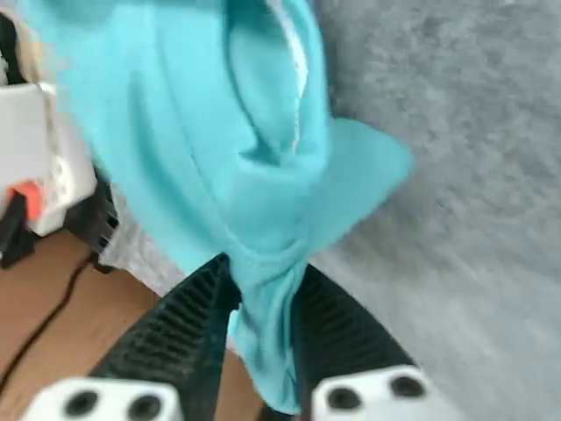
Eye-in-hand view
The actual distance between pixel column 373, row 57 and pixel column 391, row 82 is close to one centimetre.
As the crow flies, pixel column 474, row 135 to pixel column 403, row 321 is nine centimetres.
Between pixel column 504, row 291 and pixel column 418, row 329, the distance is four centimetres.
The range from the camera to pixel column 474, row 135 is fourteen centimetres.
